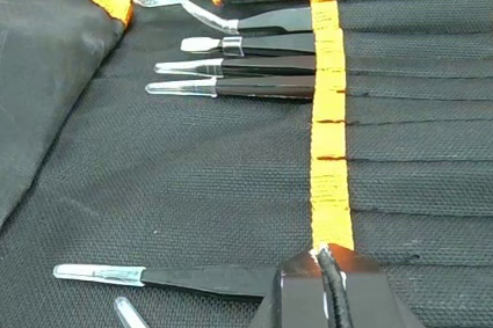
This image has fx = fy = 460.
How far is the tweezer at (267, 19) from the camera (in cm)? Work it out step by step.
Physical size ~ 4.8 cm
Opposite edges: (194, 16), (311, 22)
Size in the image = sqrt((311 - 194)**2 + (22 - 16)**2) = 117 px
Depth = focal length * physical size / size in the image = 460 * 4.8 / 117 = 18.9 cm
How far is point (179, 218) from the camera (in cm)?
12.3
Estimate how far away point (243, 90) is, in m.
0.155
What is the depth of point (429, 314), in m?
0.101
